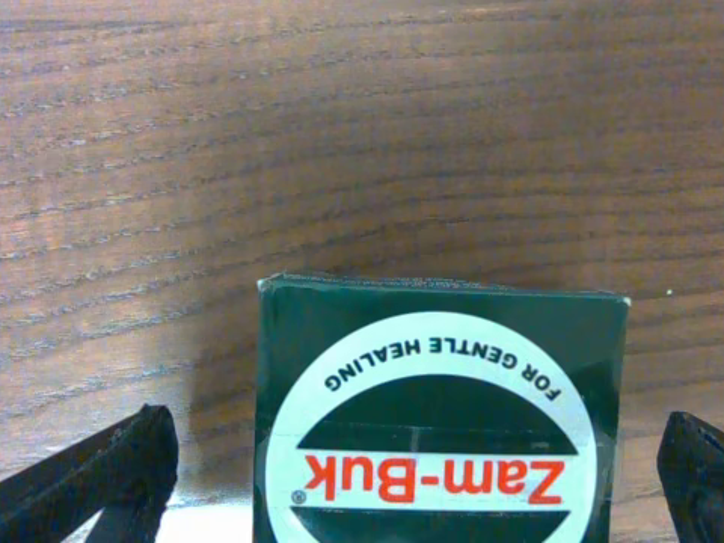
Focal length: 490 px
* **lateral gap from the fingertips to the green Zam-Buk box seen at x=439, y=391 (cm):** right 0.4
